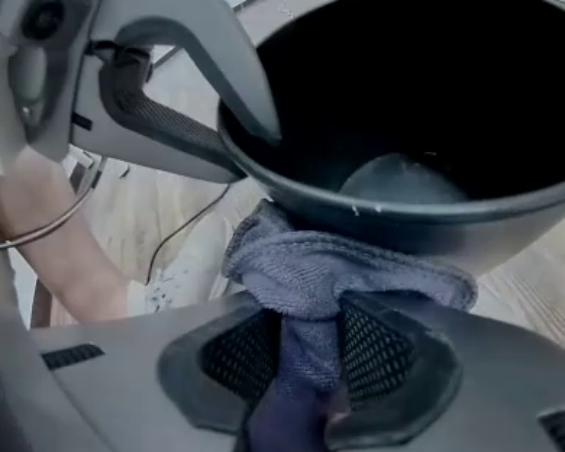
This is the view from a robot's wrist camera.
Find the distance between the spot at pixel x=220, y=302 and the camera.
=> approximately 95 millimeters
Find the distance between the spot at pixel x=170, y=303 and the camera.
=> approximately 275 millimeters
Find the distance between the spot at pixel x=113, y=245 and the camera.
=> approximately 606 millimeters
Find the distance between the spot at pixel x=307, y=297 and the camera.
=> approximately 93 millimeters
Find the distance between the spot at pixel x=202, y=102 and the camera.
=> approximately 785 millimeters
Find the distance between the spot at pixel x=397, y=294 and the camera.
=> approximately 87 millimeters
the camera and the spot at pixel x=157, y=186 more than 500 millimeters apart? Reply YES or NO.
=> YES
